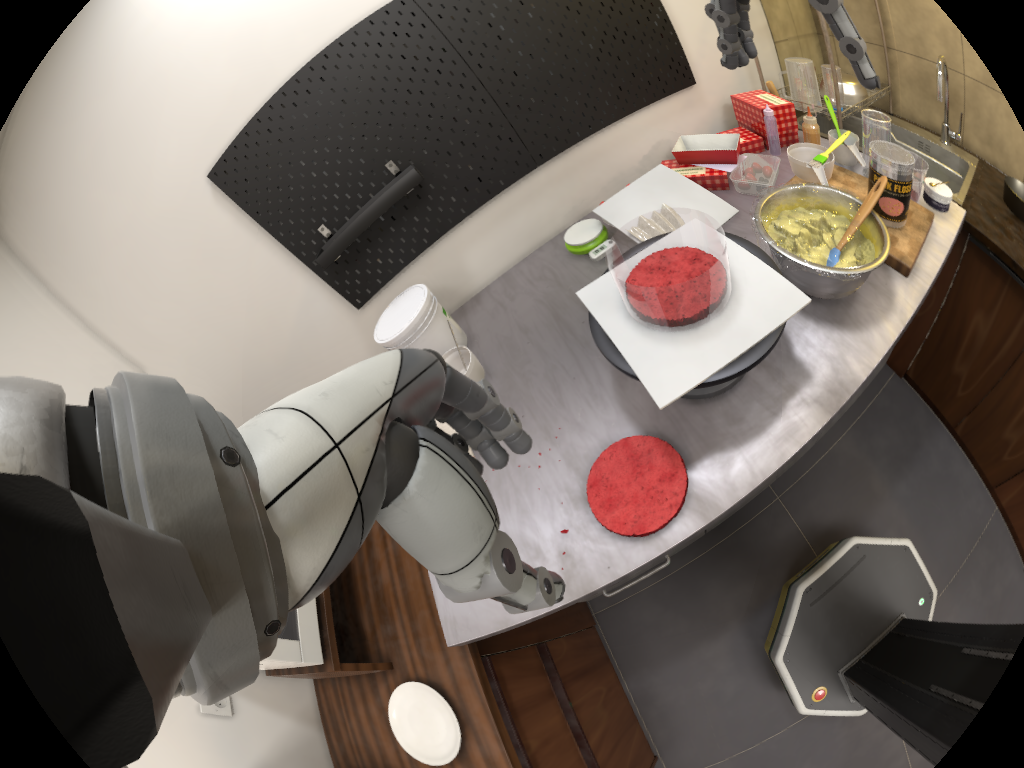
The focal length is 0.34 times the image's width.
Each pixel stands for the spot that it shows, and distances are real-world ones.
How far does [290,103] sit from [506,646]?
4.181 ft

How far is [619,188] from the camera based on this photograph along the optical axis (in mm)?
852

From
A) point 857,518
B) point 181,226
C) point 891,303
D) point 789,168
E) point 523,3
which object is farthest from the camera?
point 857,518

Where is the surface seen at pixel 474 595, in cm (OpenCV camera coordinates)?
(-1.2, 6.8, 9.6)

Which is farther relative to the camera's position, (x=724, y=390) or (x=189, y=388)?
(x=189, y=388)

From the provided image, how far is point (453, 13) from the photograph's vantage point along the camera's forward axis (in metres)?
0.420

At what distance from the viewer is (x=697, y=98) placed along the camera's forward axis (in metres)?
0.680

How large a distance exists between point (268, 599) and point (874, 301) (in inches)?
29.21

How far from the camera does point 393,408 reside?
8.8cm

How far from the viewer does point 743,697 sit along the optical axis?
1.986 feet

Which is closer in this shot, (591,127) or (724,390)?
(724,390)

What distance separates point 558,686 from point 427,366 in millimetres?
886

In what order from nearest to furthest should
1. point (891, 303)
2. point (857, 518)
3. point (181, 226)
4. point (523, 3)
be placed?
1. point (891, 303)
2. point (523, 3)
3. point (181, 226)
4. point (857, 518)

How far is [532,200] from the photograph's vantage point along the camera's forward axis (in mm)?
815

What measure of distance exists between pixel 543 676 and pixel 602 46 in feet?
5.071

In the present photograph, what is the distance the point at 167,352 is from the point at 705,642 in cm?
197.9

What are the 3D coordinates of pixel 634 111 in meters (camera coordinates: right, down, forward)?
(0.331, -0.736, 0.683)

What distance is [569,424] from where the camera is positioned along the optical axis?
0.572 metres

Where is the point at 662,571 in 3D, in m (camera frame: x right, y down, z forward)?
(0.542, 0.675, 1.030)

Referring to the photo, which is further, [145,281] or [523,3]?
[145,281]

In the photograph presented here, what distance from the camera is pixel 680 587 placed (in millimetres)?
963

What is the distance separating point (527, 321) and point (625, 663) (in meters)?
1.207

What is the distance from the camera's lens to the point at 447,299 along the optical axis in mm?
939
